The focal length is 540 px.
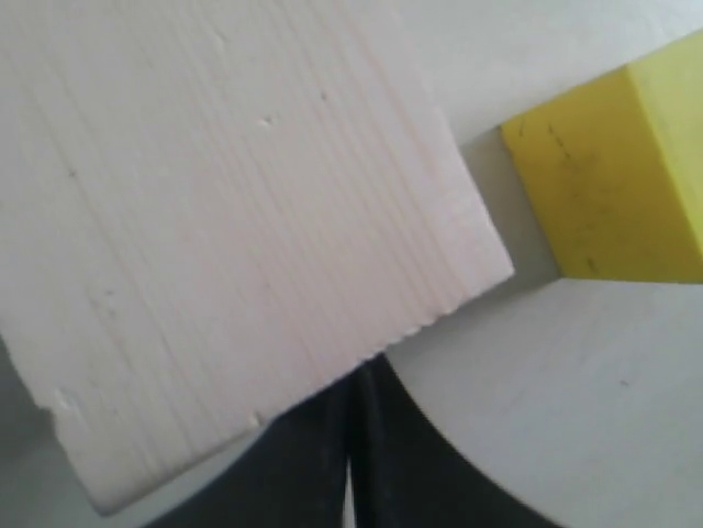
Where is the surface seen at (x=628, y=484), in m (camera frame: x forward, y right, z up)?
(0.199, 0.102, -0.089)

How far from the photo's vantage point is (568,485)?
19.2cm

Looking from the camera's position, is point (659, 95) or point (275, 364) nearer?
point (275, 364)

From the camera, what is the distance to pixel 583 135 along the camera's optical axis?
156 mm

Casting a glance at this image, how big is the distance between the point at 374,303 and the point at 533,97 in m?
0.138

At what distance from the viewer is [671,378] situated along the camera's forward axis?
0.676 feet

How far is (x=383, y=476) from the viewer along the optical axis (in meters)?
0.069

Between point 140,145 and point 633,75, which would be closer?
point 140,145

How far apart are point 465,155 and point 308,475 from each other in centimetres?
13.8

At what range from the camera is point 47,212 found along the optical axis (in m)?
0.076

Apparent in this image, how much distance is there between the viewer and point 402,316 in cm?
8.8

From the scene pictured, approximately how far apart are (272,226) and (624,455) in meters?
0.180

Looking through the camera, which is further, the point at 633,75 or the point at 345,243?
the point at 633,75

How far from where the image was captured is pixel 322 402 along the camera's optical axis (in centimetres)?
9.0

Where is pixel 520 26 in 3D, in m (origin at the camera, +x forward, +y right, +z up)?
(0.193, 0.060, 0.075)

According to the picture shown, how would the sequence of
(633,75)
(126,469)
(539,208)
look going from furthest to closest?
(539,208), (633,75), (126,469)

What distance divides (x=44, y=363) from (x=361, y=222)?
0.162 ft

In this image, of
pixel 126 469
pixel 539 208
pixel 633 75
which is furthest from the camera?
pixel 539 208

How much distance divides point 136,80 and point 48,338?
0.038 m

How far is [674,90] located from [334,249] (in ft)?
0.345

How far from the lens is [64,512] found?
0.148 meters

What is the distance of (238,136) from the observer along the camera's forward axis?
82 millimetres

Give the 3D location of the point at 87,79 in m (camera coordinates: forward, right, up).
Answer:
(0.077, -0.037, 0.023)
